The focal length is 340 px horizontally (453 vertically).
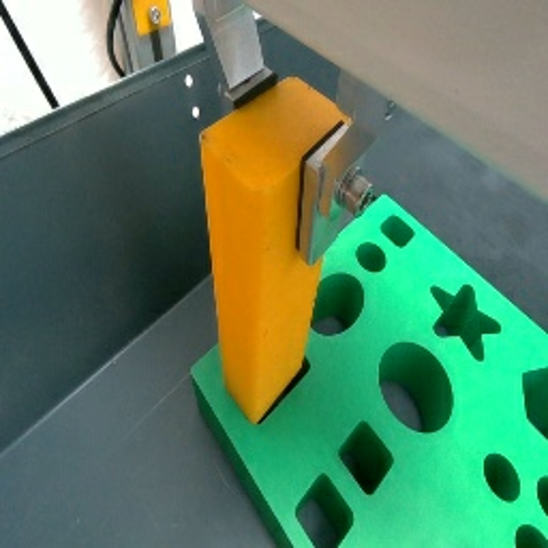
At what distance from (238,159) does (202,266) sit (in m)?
0.224

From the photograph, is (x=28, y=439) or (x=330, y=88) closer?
(x=28, y=439)

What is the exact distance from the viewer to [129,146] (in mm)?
247

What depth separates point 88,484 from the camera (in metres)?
0.241

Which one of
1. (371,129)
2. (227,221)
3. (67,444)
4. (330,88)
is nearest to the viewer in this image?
(371,129)

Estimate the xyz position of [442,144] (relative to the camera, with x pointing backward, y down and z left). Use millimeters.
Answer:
(-360, -106, -189)

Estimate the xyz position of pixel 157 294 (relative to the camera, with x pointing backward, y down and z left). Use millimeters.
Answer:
(-301, 14, 100)

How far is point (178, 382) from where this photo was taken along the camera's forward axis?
282 millimetres

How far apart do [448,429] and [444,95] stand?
0.207 meters

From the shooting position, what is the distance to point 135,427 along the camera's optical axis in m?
0.262

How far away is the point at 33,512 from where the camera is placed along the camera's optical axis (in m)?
0.231

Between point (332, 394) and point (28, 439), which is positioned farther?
point (28, 439)

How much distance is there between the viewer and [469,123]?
0.066 meters

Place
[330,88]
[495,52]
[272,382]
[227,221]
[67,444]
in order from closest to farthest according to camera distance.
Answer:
[495,52] → [227,221] → [272,382] → [67,444] → [330,88]

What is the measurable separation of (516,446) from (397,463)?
8.4 centimetres

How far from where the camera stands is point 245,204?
0.115 m

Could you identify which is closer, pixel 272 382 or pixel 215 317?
pixel 272 382

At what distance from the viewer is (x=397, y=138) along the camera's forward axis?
38.4 centimetres

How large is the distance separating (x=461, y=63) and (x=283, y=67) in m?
0.285

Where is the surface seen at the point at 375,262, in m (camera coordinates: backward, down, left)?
(-0.308, -0.008, -0.100)

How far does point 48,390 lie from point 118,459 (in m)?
0.070

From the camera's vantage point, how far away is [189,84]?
0.263 m
